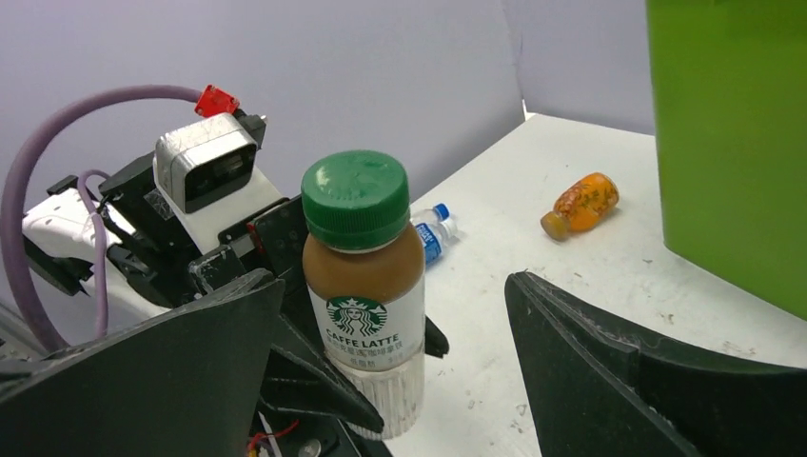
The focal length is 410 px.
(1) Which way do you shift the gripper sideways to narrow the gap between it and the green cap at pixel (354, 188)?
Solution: left
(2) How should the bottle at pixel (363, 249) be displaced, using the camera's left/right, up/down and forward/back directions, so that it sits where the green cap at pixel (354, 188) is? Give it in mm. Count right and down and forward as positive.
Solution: -3, -22, -6
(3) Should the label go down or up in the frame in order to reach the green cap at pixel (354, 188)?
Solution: up
